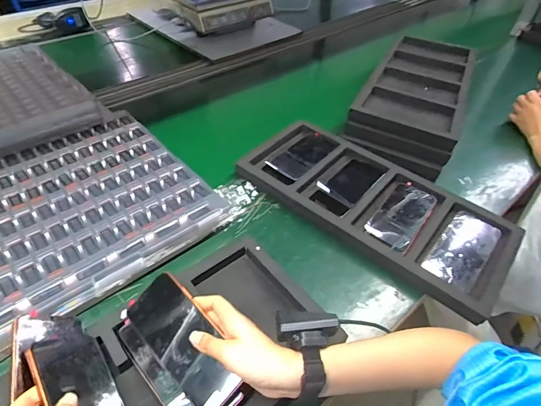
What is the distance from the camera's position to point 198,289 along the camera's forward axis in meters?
0.52

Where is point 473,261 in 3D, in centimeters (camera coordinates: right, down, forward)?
(32.7, 9.4, 58.6)

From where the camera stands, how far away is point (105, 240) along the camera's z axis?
21.87 inches

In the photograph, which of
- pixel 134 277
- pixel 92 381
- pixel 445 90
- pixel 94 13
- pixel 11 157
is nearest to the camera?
pixel 92 381

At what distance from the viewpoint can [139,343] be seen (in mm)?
457

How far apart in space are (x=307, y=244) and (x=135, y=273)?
0.27 m

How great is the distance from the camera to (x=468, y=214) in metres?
0.66

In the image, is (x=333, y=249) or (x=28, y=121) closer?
(x=333, y=249)

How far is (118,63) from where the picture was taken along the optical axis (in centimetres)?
132.4

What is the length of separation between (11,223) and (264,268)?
405 millimetres

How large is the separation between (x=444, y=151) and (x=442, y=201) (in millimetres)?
112

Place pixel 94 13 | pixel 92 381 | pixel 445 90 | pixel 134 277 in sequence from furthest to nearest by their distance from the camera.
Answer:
pixel 94 13
pixel 445 90
pixel 134 277
pixel 92 381

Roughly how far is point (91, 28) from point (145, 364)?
1193 mm

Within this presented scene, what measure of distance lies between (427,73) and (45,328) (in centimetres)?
96.7

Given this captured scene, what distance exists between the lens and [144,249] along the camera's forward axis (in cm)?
54.5

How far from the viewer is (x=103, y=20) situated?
1.37 metres

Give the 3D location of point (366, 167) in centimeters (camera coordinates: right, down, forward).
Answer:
(19.8, -7.3, 75.0)

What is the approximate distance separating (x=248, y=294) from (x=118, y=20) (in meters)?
1.31

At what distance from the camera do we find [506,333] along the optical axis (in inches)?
53.65

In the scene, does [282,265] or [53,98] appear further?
[53,98]

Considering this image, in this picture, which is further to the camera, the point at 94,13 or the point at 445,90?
the point at 94,13

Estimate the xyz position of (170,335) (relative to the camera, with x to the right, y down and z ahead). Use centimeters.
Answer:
(-12.3, 16.3, 44.8)

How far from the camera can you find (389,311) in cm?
54.4
